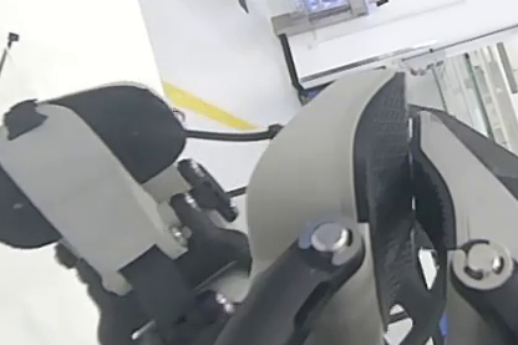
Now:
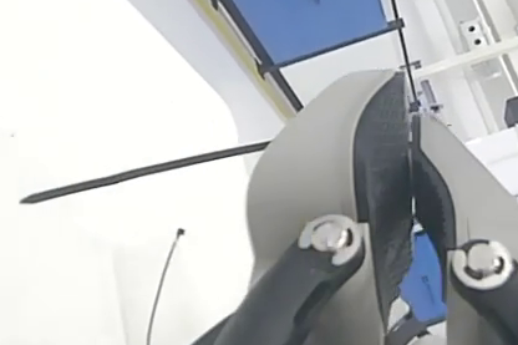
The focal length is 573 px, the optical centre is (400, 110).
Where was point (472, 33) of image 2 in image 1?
out of view
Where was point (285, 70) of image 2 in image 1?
out of view
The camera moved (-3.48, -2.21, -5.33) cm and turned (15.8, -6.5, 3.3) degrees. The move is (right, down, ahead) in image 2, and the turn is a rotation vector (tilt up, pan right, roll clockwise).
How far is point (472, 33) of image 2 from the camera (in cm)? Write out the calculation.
Same point in image 1: out of view, so can't triangulate
Depth by eye: about 541.7 cm
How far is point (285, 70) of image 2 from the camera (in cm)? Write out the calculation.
Same point in image 1: out of view, so can't triangulate
Depth by eye: about 324.6 cm
